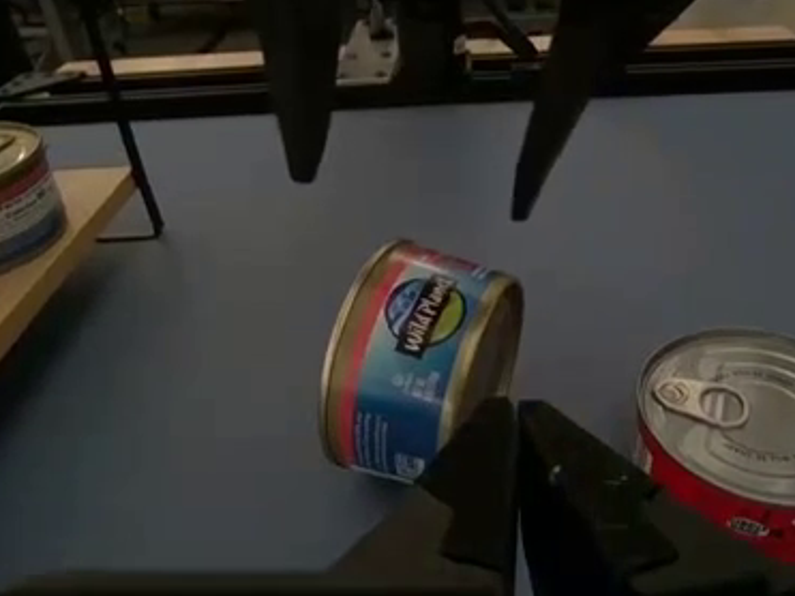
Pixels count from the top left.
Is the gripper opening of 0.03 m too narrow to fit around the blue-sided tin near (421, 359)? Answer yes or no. yes
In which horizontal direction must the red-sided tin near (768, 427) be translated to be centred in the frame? left
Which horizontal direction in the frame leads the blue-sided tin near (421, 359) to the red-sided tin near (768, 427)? right
